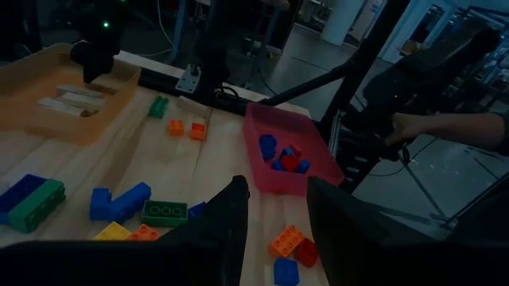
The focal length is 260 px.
how far left right up down to get on the green brick near 34,209
a) 284 mm right; 126 mm up
b) 284 mm right; 126 mm down
c) 284 mm left; 126 mm up
d) 284 mm left; 126 mm down
d) 284 mm left; 126 mm down
Still short of the green brick near 34,209 after the jaws advance 130 mm straight ahead?
a) No
b) Yes
b) Yes
